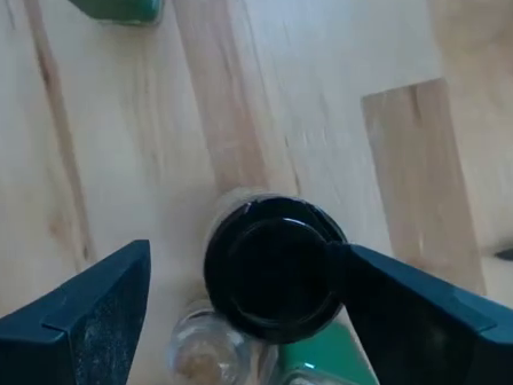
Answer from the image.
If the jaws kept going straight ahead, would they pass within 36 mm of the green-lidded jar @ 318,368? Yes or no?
No
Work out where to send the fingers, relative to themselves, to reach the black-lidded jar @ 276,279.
Right by 9 mm, down by 8 mm, back by 0 mm
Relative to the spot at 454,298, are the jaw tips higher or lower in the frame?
Higher
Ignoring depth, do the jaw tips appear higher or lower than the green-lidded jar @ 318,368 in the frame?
Higher
